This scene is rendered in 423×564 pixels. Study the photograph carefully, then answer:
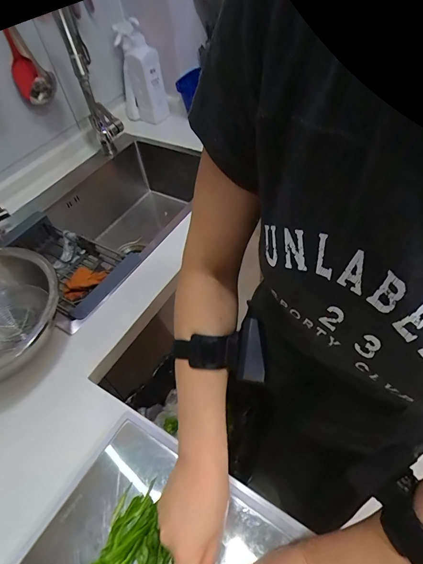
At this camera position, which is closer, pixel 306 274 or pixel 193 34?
pixel 306 274

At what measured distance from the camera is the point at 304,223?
23.6 centimetres

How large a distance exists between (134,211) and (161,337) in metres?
0.590

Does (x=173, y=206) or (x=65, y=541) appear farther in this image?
(x=173, y=206)

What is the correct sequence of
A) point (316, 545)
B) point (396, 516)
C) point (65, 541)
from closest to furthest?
point (396, 516), point (316, 545), point (65, 541)

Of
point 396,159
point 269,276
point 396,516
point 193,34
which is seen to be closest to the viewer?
point 396,159

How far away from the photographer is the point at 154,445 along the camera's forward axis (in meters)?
0.490

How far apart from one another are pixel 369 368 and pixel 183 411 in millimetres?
195

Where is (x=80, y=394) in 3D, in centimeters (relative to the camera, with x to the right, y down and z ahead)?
(-22.0, 18.9, 56.1)

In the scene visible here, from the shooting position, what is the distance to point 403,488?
319 millimetres

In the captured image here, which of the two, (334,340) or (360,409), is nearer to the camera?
(334,340)

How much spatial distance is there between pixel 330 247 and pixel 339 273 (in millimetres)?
19

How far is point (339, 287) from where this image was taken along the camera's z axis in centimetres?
24.0

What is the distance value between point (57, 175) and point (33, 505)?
805 millimetres

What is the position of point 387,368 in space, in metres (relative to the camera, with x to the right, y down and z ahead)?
(0.128, 0.063, 0.242)

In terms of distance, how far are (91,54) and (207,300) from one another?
95.7 cm

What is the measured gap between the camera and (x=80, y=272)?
829 millimetres

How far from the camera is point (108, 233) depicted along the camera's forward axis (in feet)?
3.568

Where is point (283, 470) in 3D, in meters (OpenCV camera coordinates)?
(0.106, 0.276, 0.489)

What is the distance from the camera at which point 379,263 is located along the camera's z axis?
20.9 centimetres

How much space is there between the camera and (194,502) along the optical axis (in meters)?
0.331

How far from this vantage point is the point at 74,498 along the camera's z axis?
1.488 ft

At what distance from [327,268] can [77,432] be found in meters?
0.470
